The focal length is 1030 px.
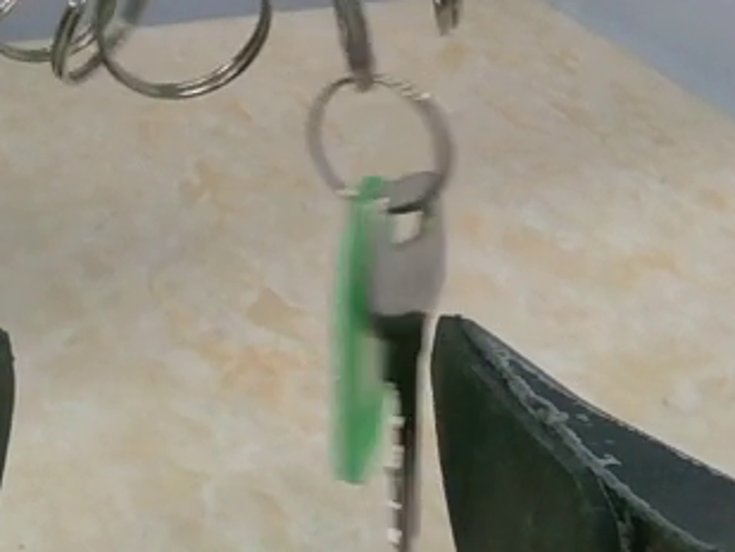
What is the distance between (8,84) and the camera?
26.08 inches

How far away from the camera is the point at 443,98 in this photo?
76.3cm

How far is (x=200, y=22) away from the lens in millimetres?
795

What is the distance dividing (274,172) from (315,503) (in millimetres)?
257

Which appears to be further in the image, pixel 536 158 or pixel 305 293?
pixel 536 158

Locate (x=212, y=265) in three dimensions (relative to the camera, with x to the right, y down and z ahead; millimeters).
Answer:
(-85, -6, 554)

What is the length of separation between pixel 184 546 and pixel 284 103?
0.38 m

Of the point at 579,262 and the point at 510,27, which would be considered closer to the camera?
the point at 579,262

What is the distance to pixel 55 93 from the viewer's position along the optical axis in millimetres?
663

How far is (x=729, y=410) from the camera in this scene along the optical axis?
0.55 metres

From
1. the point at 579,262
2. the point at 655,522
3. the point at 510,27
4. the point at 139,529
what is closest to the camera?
the point at 655,522

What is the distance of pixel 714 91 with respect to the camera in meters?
0.86

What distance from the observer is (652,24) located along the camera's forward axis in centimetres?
90.2

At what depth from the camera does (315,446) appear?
1.539ft

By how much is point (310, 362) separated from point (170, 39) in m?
0.35

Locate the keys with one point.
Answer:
(379,339)

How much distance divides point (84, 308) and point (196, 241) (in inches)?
3.32

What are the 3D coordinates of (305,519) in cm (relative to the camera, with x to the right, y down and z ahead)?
(-2.7, 10.1, 43.5)
